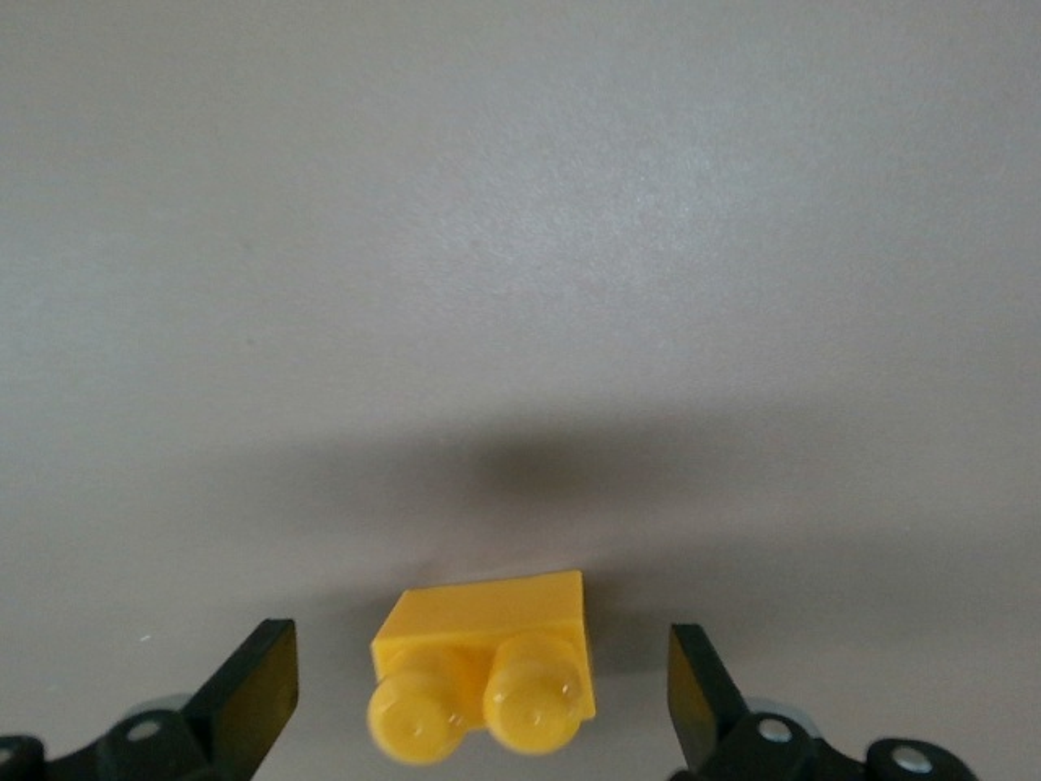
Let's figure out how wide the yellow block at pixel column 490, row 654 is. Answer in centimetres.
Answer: 5.8 cm
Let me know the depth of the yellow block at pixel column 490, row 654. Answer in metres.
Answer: 0.180 m
